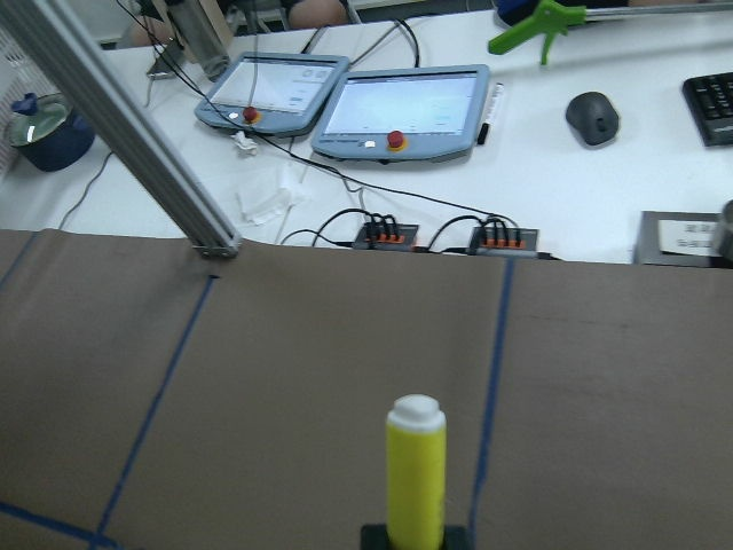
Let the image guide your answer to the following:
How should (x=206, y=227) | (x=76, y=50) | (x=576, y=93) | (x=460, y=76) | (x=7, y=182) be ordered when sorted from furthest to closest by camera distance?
(x=7, y=182)
(x=460, y=76)
(x=576, y=93)
(x=206, y=227)
(x=76, y=50)

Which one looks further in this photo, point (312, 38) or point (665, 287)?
point (312, 38)

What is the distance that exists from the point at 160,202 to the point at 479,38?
2.349ft

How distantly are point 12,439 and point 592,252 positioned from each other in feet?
2.66

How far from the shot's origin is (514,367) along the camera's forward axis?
0.56 metres

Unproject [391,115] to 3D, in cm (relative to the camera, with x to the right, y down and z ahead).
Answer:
(4.2, -28.5, 95.6)

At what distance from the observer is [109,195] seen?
1.10m

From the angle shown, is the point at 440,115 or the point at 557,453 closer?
the point at 557,453

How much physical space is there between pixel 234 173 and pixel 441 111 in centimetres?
41.2

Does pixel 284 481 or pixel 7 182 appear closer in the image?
pixel 284 481

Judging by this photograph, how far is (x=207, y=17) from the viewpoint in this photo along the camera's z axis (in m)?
1.15

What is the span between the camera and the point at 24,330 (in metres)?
0.80

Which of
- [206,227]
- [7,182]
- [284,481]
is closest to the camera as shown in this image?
[284,481]

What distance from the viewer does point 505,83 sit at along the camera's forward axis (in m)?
0.96

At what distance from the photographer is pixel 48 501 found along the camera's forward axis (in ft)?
2.04

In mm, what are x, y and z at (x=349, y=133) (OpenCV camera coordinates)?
(-33, -253, 958)

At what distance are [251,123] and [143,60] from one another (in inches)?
21.70

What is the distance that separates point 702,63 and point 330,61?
0.67 m

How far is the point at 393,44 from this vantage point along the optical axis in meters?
1.11

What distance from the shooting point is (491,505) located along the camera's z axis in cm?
49.4

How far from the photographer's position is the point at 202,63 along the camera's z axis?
1207 mm

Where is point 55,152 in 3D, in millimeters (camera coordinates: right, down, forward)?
(-687, -265, 1162)

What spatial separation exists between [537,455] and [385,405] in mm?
162
